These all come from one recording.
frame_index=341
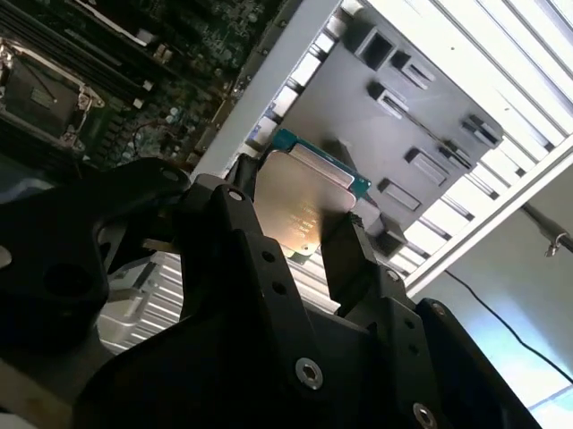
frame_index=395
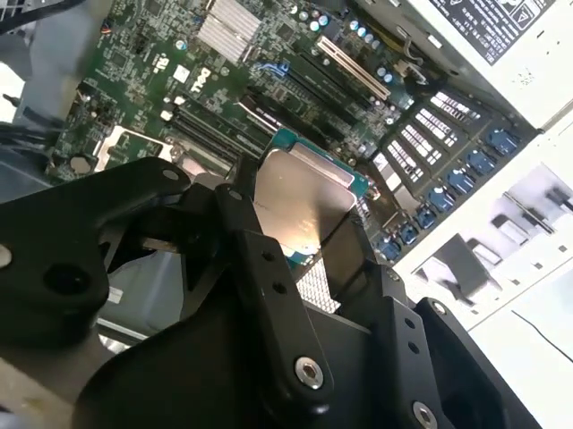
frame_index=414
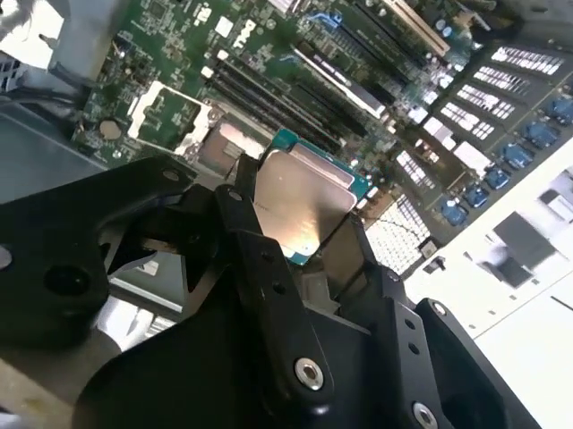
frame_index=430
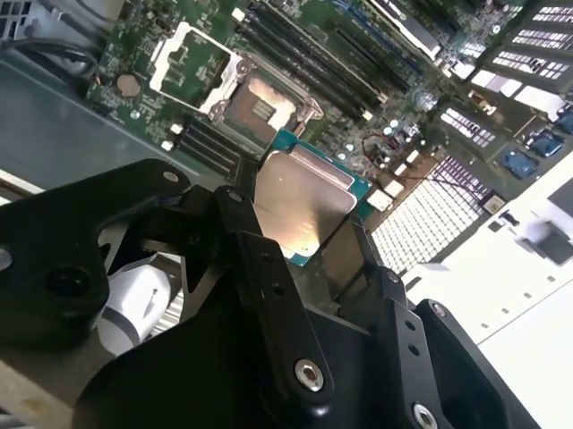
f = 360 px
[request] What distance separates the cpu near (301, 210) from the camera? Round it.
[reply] 14 cm.
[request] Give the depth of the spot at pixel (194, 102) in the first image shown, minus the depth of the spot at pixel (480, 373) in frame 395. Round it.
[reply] 26 cm.
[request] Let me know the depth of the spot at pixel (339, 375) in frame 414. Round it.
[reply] 7 cm.
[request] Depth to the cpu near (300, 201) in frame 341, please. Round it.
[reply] 14 cm.
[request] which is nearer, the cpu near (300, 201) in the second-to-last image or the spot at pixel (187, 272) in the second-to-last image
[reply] The spot at pixel (187, 272) in the second-to-last image.
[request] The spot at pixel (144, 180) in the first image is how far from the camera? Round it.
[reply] 10 cm.
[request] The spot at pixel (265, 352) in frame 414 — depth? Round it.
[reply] 6 cm.
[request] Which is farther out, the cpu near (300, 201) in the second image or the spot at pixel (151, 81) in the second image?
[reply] The spot at pixel (151, 81) in the second image.
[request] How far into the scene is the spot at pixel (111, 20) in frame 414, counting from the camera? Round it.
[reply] 32 cm.
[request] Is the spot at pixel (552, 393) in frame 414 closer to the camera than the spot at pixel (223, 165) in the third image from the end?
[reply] No.
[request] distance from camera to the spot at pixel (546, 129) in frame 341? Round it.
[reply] 41 cm.
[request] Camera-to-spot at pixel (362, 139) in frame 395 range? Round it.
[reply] 38 cm.
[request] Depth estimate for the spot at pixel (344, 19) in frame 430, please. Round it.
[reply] 30 cm.
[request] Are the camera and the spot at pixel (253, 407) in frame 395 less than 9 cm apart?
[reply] Yes.
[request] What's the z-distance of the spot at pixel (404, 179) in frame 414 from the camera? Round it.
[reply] 35 cm.
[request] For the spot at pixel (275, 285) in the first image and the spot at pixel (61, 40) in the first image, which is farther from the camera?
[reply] The spot at pixel (61, 40) in the first image.
